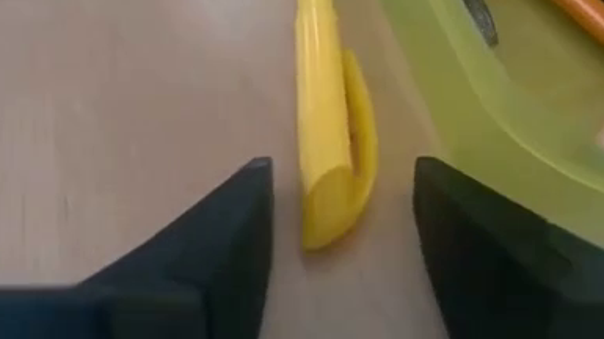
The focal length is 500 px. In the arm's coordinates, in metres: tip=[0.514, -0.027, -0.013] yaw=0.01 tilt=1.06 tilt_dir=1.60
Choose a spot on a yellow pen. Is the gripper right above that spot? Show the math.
Yellow pen: at (325, 68)
Spot straight below the gripper: (353, 184)
Error right in the image ≈ -0.005 m
Error up in the image ≈ 0.023 m
Image right, in the arm's axes = (cos(yaw), sin(yaw)) = (cos(0.01), sin(0.01)) = (1.000, 0.010)
Image up, in the arm's axes = (-sin(yaw), cos(yaw)) = (-0.010, 1.000)
Move = error right × image right + error up × image up = -0.005 × (1.000, 0.010) + 0.023 × (-0.010, 1.000) = (-0.005, 0.023) m
Target = tip + move = (0.514, -0.027) + (-0.005, 0.023) = (0.509, -0.004) m
Distance to move = √((-0.005)² + 0.023²) = 0.024 m
Lined up (within 0.02 m)? 0.024 ≥ 0.02, so no
